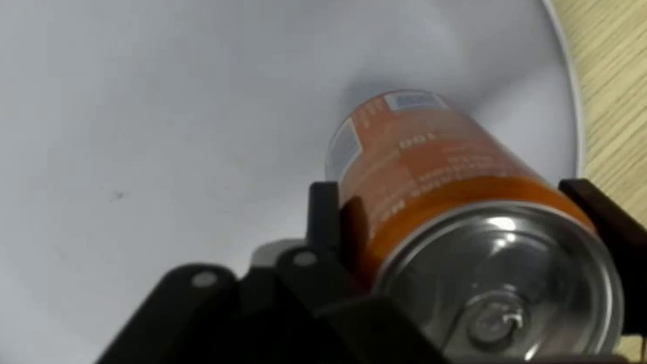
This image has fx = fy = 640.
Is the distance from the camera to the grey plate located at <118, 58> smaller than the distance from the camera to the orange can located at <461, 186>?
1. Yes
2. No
2
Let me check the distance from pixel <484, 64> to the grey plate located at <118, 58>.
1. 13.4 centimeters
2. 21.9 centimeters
1
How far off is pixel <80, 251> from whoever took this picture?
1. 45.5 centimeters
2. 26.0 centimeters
2
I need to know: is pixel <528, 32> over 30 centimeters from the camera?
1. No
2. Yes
1
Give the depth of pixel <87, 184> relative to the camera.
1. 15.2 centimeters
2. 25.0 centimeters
2
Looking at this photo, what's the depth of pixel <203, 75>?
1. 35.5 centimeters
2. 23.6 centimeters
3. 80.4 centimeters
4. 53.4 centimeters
2
